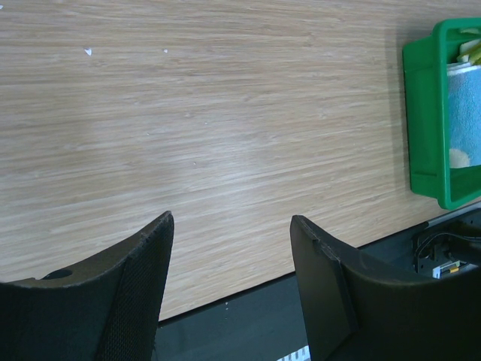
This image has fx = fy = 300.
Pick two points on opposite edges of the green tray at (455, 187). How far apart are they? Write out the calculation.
Real size ≈ 23.7 cm
Edge pixels: (441, 22), (441, 207)
Size in the image = 207 − 22 = 185 px
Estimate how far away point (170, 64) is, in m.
0.279
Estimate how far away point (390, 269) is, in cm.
7.6
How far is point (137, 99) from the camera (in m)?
0.270
